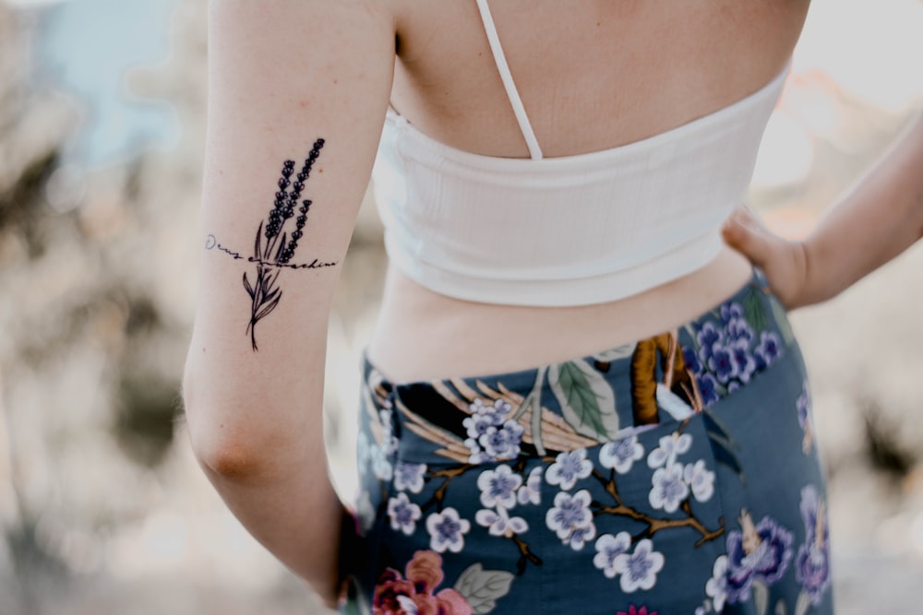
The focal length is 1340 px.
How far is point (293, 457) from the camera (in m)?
0.85
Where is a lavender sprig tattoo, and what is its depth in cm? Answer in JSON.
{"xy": [279, 240], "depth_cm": 79.0}
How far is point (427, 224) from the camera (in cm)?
89.2
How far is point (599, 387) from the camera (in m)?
0.87
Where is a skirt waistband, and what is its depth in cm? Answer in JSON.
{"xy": [584, 387], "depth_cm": 86.8}
